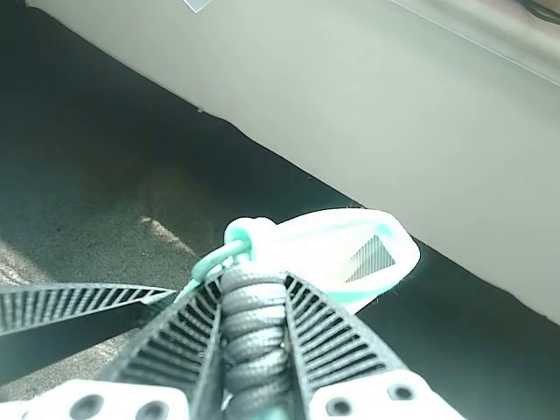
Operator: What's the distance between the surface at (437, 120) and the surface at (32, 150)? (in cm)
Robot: The distance is about 46.0 cm.
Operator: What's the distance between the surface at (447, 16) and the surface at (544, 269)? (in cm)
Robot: The distance is about 27.9 cm.
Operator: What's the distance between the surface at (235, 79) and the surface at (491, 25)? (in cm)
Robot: The distance is about 29.2 cm.
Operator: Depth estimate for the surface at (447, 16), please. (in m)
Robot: That's 0.313 m.
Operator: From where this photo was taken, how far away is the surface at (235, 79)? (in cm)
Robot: Depth: 48.9 cm.
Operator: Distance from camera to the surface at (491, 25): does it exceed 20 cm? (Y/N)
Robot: Y
